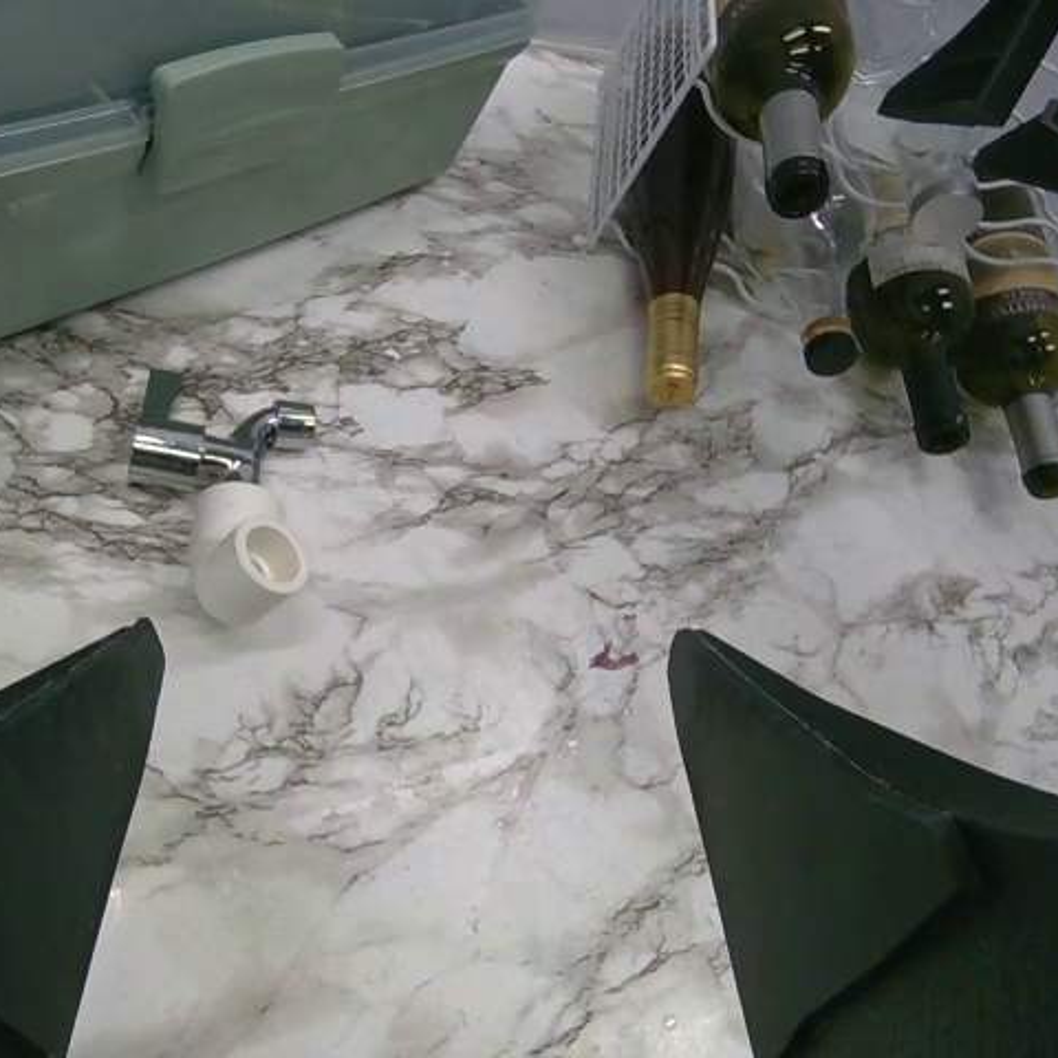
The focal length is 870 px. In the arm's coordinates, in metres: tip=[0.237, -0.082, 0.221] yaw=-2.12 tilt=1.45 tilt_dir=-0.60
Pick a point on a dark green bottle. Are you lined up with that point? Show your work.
Dark green bottle: at (785, 60)
Spot straight below the gripper: (249, 880)
Error right in the image ≈ 0.205 m
Error up in the image ≈ 0.381 m
Image right, in the arm's axes = (cos(yaw), sin(yaw)) = (cos(-2.12), sin(-2.12)) = (-0.522, -0.853)
Image up, in the arm's axes = (-sin(yaw), cos(yaw)) = (0.853, -0.522)
Move = error right · image right + error up · image up = 0.205 · (-0.522, -0.853) + 0.381 · (0.853, -0.522) = (0.218, -0.374) m
Target = tip + move = (0.237, -0.082) + (0.218, -0.374) = (0.455, -0.456) m
Length of the move = √(0.218² + (-0.374)²) = 0.433 m
Lined up (within 0.02 m)? 0.433 ≥ 0.02, so no
